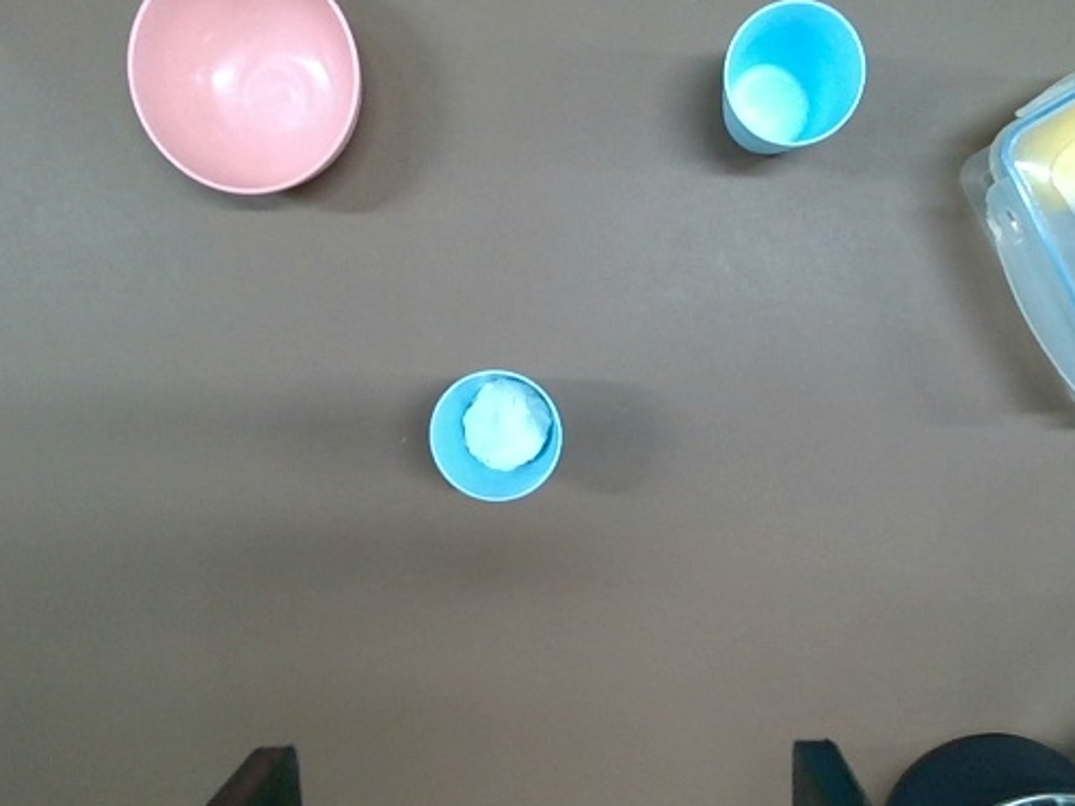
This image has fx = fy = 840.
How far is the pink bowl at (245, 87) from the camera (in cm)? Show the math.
Physical span ≈ 13.2 cm
Edge pixels: (128, 71), (357, 71)
Span in the image = 357 − 128 = 229 px
Depth = focal length × physical span / span in the image = 840 × 13.2 / 229 = 48.4 cm
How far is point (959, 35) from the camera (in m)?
0.522
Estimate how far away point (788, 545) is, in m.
0.574
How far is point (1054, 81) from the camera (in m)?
0.526
